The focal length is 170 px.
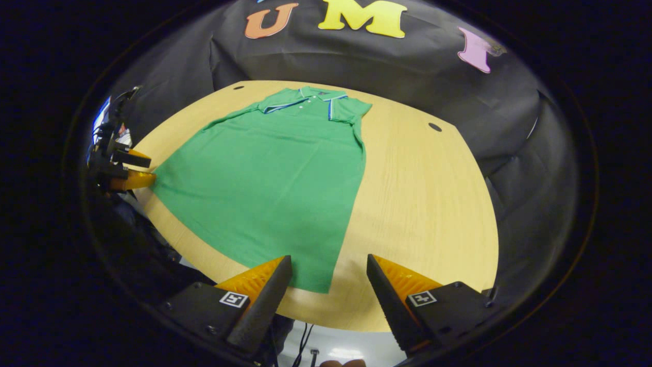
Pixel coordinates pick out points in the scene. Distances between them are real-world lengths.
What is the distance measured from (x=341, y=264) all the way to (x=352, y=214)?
74 mm

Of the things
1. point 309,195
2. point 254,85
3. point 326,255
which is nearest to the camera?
point 326,255

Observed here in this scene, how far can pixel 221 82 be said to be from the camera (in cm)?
58.9

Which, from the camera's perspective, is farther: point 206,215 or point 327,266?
point 206,215

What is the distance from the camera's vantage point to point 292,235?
0.181m

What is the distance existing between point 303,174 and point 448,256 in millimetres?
263

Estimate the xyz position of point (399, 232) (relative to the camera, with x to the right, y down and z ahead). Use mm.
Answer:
(98, 73, 194)

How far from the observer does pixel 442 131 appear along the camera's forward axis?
0.427 m

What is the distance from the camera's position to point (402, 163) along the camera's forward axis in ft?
0.939

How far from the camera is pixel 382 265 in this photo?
117mm

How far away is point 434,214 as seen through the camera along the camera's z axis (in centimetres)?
21.5

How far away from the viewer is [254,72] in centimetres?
60.9

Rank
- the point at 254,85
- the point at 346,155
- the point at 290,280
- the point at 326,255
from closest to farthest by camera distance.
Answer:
1. the point at 290,280
2. the point at 326,255
3. the point at 346,155
4. the point at 254,85

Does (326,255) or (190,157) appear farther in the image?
(190,157)

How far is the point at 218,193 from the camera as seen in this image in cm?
20.6

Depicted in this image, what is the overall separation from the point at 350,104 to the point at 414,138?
217 mm

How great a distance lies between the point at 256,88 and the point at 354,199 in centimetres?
65.2

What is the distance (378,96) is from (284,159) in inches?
21.79

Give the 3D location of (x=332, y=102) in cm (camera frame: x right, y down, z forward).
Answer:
(2.0, -27.2, 43.5)

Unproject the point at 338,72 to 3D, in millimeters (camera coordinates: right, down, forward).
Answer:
(49, -520, 534)

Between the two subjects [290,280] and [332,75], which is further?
[332,75]

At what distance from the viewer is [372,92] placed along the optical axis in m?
0.562

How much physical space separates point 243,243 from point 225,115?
0.400 m
